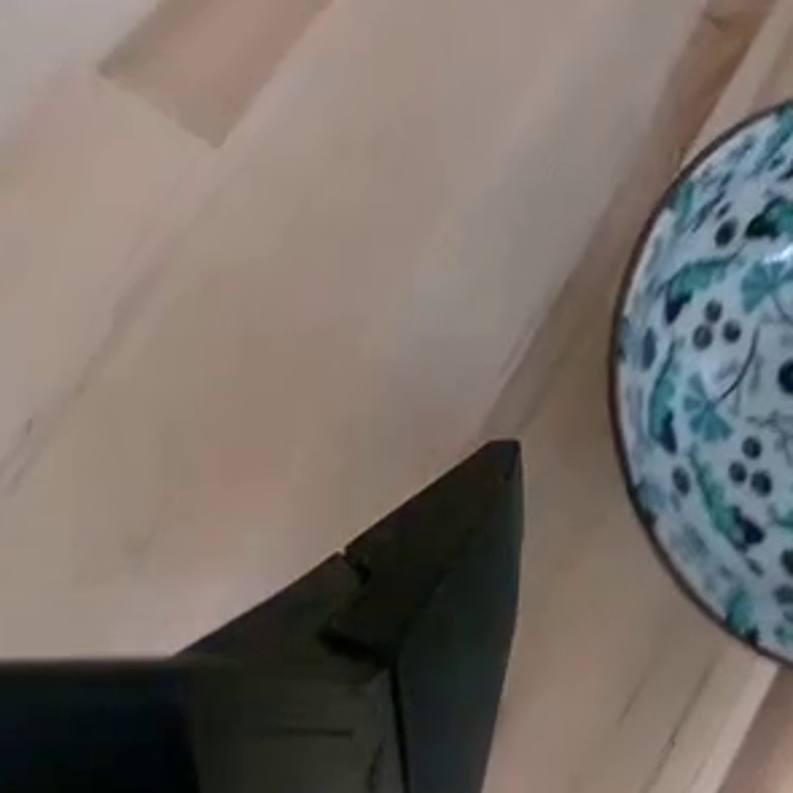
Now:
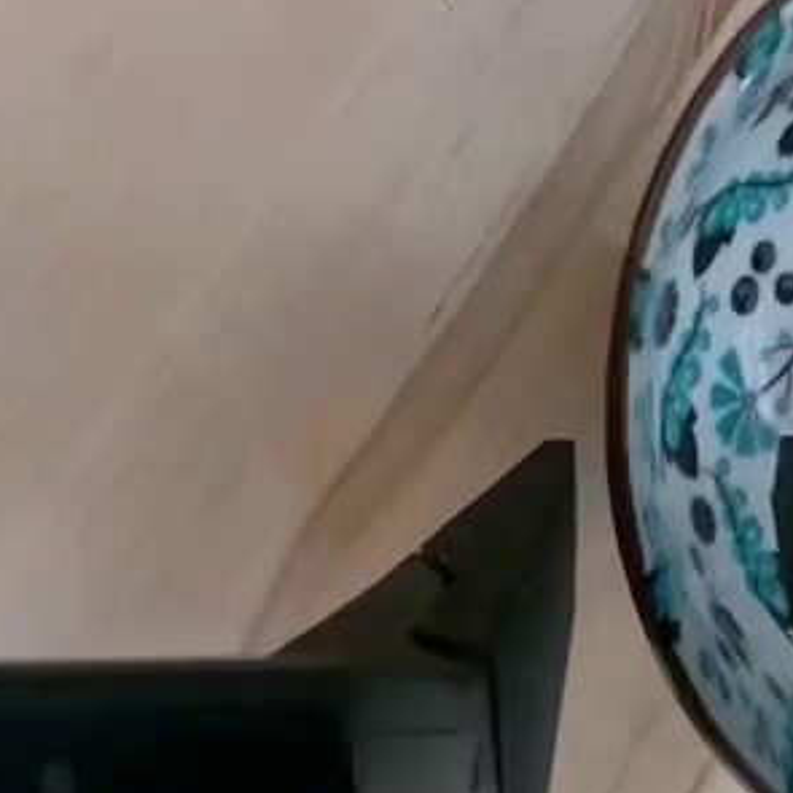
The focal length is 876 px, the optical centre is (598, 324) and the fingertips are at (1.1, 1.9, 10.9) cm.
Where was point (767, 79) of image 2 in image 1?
[692, 208]
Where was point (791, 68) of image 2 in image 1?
[709, 197]
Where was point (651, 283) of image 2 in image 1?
[632, 327]
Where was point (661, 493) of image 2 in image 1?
[652, 467]
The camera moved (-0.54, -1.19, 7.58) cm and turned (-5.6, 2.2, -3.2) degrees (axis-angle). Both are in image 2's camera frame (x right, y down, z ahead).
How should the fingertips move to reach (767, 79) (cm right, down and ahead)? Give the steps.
Same point in image 1: (692, 208)
Lens distortion: small
Without the rotation = (692, 208) rotated by (5.6, -2.2, 3.2) degrees = (668, 125)
Disparity in x = 668 - 767 = -99 px
Pixels from centre = 668 - 598 = 70 px
Depth = (focal length * move right - pixels from centre * move ahead) / disparity = (876 * (-0.54) - 70 * 7.58) / (-99) = (-473.04 - 530.6) / (-99) = -1003.64 / (-99) = 10.1 cm
Right of the camera = (x - centre x) * depth / focal length = (767 - 598) * 10.1 / 876 = 1.9 cm
Down from the camera = (y - centre y) * depth / focal length = (79 - 324) * 10.1 / 876 = -2.8 cm
From the fingertips = (right, down, depth) - fingertips = (1.9, -2.8, 10.1) - (1.1, 1.9, 10.9) = (0.8, -4.7, -0.8) cm
Would closing now pinch that exact spot? no
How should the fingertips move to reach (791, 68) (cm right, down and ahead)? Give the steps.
Same point in image 1: (709, 197)
Lens distortion: small
Without the rotation = (709, 197) rotated by (5.6, -2.2, 3.2) degrees = (686, 114)
Disparity in x = 686 - 791 = -105 px
Pixels from centre = 686 - 598 = 88 px
Depth = (focal length * move right - pixels from centre * move ahead) / disparity = (876 * (-0.54) - 88 * 7.58) / (-105) = (-473.04 - 667.04) / (-105) = -1140.08 / (-105) = 10.9 cm
Right of the camera = (x - centre x) * depth / focal length = (791 - 598) * 10.9 / 876 = 2.4 cm
Down from the camera = (y - centre y) * depth / focal length = (68 - 324) * 10.9 / 876 = -3.2 cm
From the fingertips = (right, down, depth) - fingertips = (2.4, -3.2, 10.9) - (1.1, 1.9, 10.9) = (1.3, -5.1, 0.0) cm
Would closing now pinch that exact spot? no
